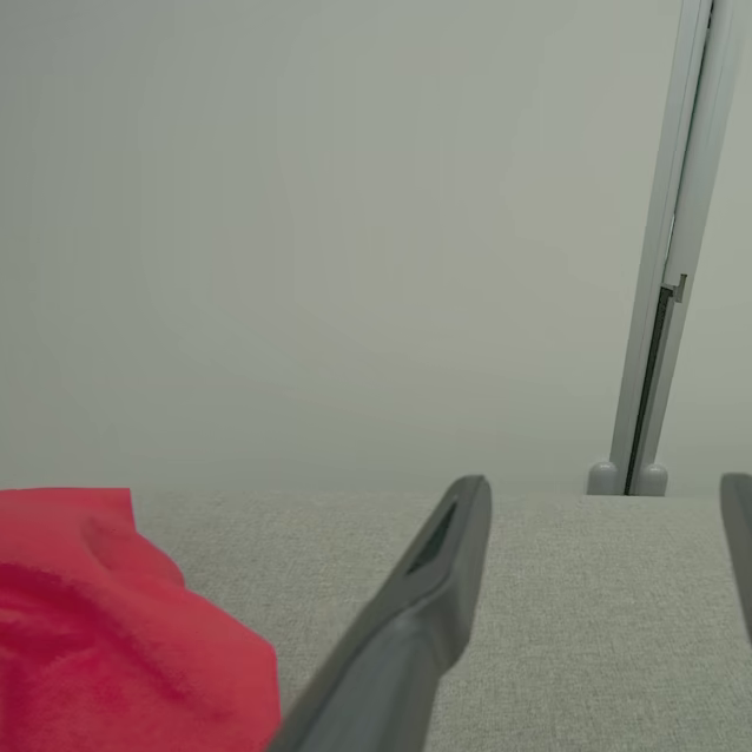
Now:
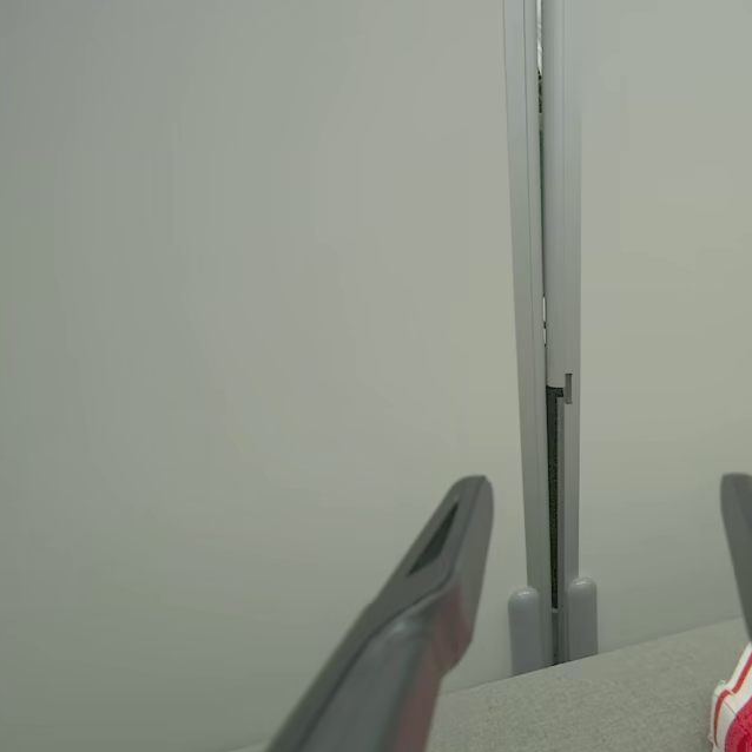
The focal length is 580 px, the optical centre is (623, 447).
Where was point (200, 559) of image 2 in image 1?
[359, 369]
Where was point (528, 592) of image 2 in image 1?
[608, 466]
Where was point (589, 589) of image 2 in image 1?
[661, 477]
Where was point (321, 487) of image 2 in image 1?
[462, 330]
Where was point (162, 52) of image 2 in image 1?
out of view
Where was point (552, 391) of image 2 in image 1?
[665, 291]
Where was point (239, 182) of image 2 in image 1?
[450, 56]
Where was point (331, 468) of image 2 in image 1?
[473, 316]
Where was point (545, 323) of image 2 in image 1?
[672, 226]
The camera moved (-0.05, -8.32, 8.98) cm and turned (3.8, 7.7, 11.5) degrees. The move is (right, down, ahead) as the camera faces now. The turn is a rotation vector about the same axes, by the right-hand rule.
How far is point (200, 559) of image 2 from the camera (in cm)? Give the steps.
Match in image 1: (359, 369)
Lens distortion: too large to triangulate
Estimated depth: about 53.8 cm
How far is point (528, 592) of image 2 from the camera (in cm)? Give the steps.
Match in image 1: (608, 466)
Lens distortion: small
With the camera's turn undone = (608, 466) rotated by (-3.8, -7.7, -11.5) degrees = (538, 515)
Disparity in y = 515 - 592 = -77 px
Pixels from centre = 515 - 447 = 68 px
Depth = (focal length * move down - pixels from centre * move ahead) / disparity = (580 * (-8.32) - 68 * 8.98) / (-77) = (-4825.6 - 610.64) / (-77) = -5436.24 / (-77) = 70.6 cm
